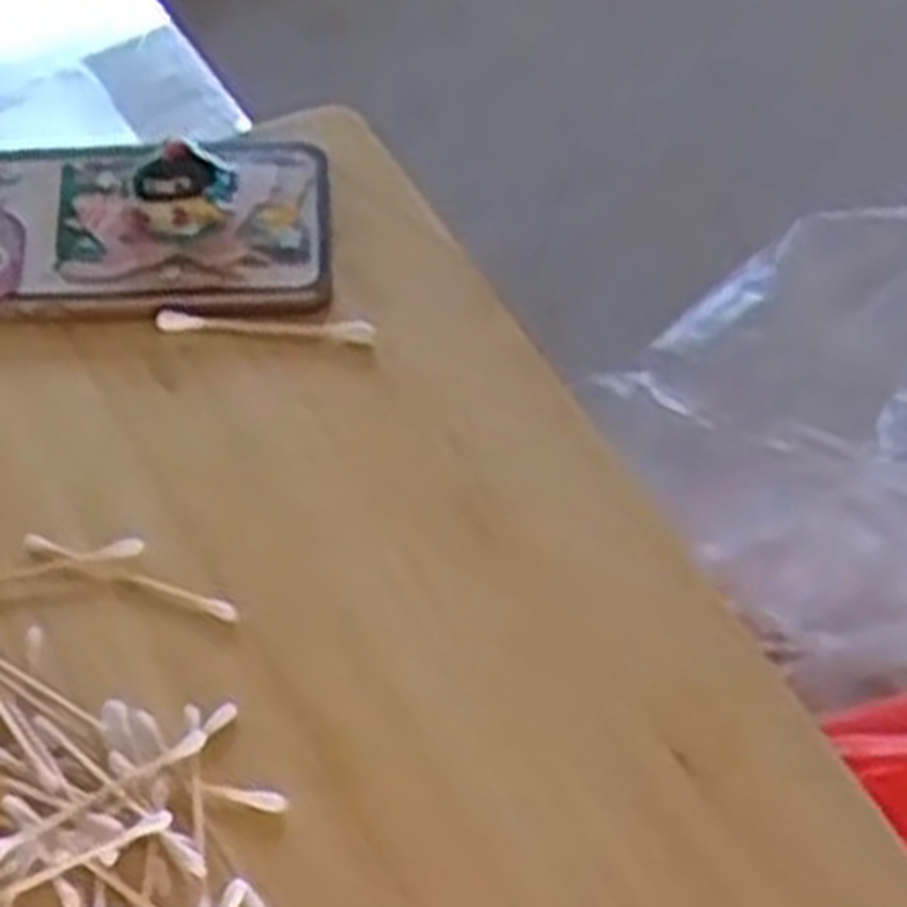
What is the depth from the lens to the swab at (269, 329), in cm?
56.7
